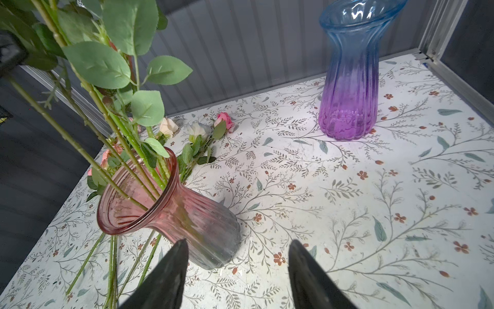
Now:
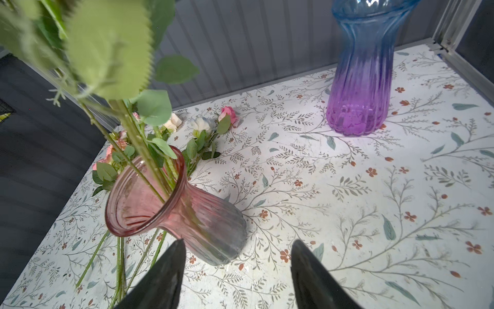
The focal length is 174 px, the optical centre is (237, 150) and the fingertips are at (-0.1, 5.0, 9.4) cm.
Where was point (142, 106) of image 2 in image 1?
[135, 107]
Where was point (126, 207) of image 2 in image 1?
[119, 207]
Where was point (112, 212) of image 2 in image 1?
[104, 212]
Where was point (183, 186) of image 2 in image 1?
[174, 186]
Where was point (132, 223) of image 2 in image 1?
[124, 222]
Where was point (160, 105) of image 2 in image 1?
[152, 105]
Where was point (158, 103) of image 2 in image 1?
[151, 103]
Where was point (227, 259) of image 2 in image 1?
[220, 263]
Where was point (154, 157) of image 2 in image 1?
[147, 157]
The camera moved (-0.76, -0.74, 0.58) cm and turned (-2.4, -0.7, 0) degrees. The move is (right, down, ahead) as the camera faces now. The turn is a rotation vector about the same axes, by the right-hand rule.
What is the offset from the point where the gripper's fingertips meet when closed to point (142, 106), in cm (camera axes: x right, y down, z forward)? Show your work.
Match in image 1: (135, 107)
Lens distortion: small
With the camera's turn undone = (135, 107) rotated by (2.4, 0.7, 0) degrees = (137, 100)
Shift in y = 100 − 106 = -6 px, too small to triangulate
Depth ≈ 15.3 cm
Right of the camera ≈ -8.4 cm
Down from the camera ≈ -3.6 cm
Offset = (right, down, depth) − fingertips = (-8.4, -3.6, 15.3) − (-0.1, 5.0, 9.4) = (-8.3, -8.6, 5.9) cm
Is that point where the fingertips would close? no
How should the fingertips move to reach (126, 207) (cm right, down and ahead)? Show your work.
Match in image 1: (119, 207)
Lens distortion: small
With the camera's turn undone = (119, 207) rotated by (2.4, 0.7, 0) degrees = (124, 199)
Shift in y = 199 − 207 = -8 px, too small to triangulate
Depth ≈ 19.7 cm
Right of the camera ≈ -12.6 cm
Down from the camera ≈ 6.1 cm
Offset = (right, down, depth) − fingertips = (-12.6, 6.1, 19.7) − (-0.1, 5.0, 9.4) = (-12.5, 1.1, 10.3) cm
Is that point where the fingertips would close? no
